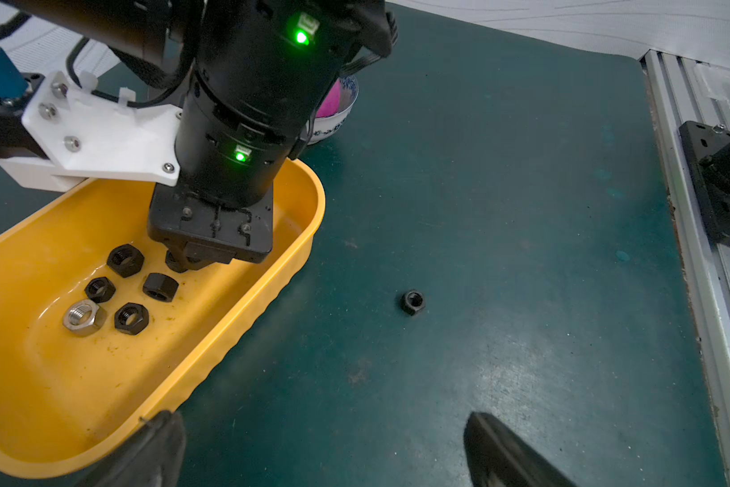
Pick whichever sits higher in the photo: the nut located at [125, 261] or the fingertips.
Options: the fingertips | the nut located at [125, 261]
the nut located at [125, 261]
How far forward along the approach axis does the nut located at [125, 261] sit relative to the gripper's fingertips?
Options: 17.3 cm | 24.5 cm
17.3 cm
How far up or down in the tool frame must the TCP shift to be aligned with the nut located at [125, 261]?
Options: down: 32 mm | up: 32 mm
down: 32 mm
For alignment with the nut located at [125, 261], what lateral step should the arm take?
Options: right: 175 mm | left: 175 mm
left: 175 mm
